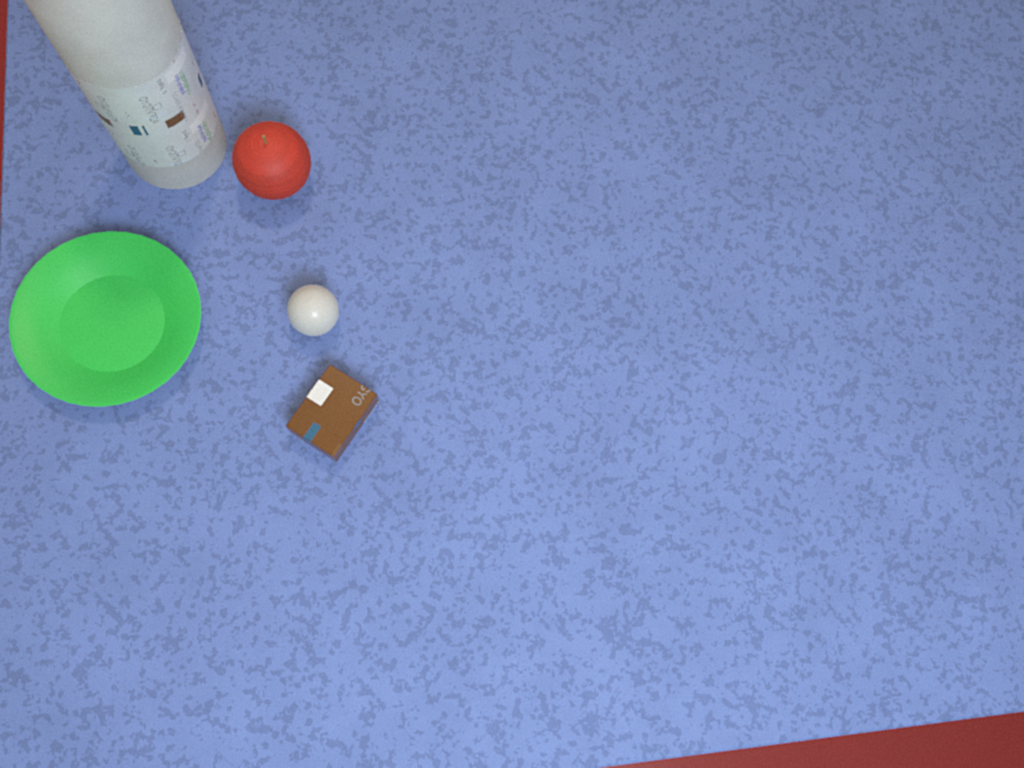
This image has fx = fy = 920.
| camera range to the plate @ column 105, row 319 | 773 mm |
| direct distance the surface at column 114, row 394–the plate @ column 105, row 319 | 71 mm |
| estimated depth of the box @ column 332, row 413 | 746 mm |
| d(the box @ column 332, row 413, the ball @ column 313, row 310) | 86 mm |
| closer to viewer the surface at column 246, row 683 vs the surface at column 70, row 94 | the surface at column 246, row 683 |
